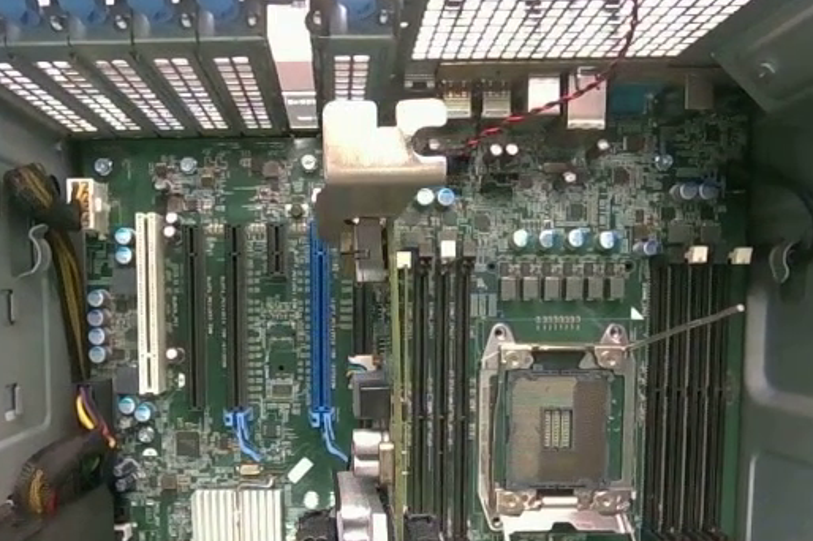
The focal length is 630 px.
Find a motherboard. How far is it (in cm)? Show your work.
Position in the image: (257, 344)
Opposite edges: (94, 363), (739, 363)
Apparent size = 739 - 94 = 645 px
Physical size ~ 31.6 cm
Distance = focal length * physical size / apparent size = 630 * 31.6 / 645 = 30.9 cm
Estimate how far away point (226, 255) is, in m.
0.298
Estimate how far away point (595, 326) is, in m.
0.301
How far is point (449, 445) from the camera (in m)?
0.305
